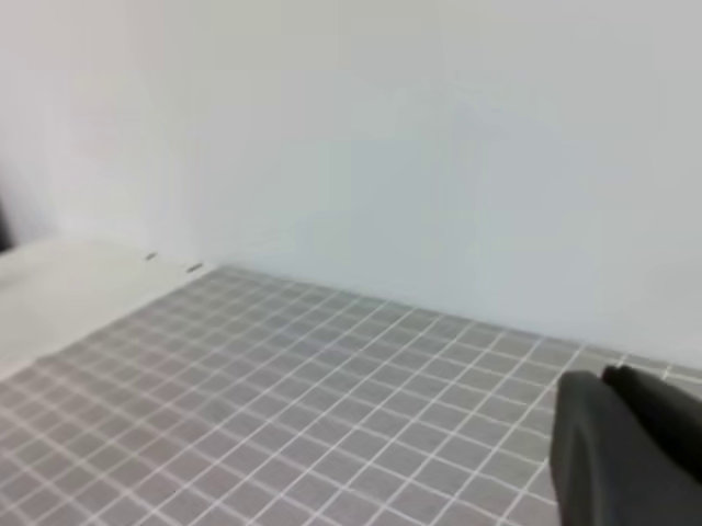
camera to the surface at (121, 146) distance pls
Approximately 86 cm.
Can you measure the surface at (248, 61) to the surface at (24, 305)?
About 40 cm apart.
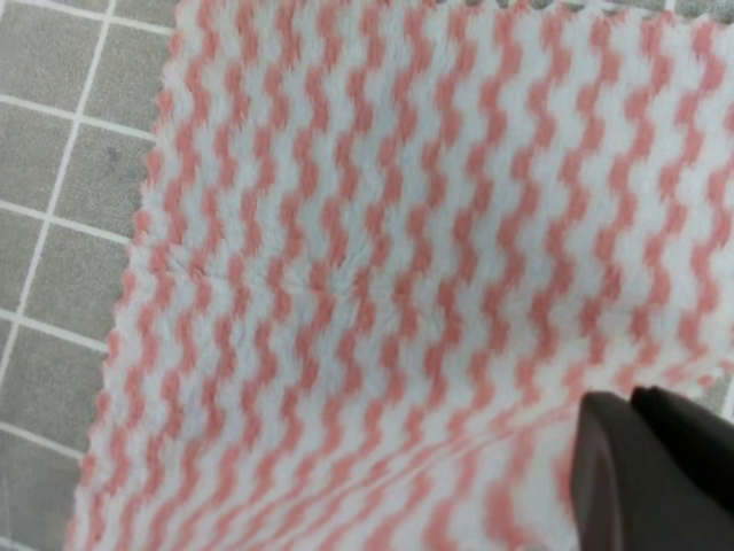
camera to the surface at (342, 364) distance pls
Approximately 23 cm.
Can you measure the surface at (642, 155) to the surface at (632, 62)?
About 3 cm apart.
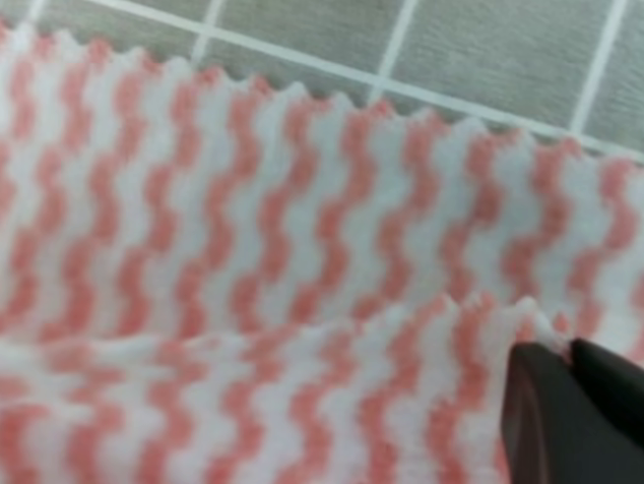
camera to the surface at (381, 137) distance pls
Approximately 15 cm.
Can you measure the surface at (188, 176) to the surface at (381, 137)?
About 5 cm apart.
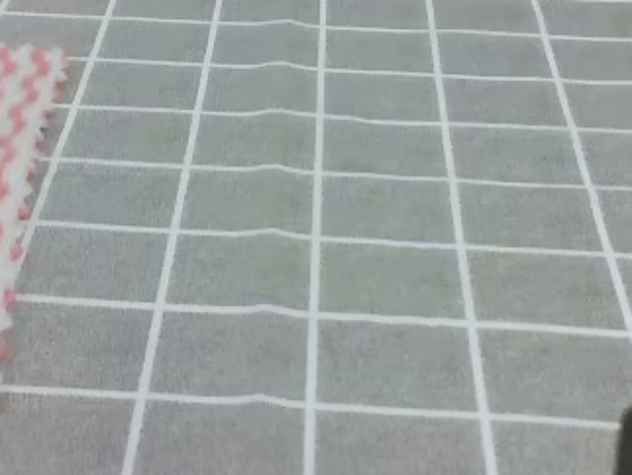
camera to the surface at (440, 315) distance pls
Approximately 36 cm.
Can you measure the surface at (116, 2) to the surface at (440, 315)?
About 25 cm apart.
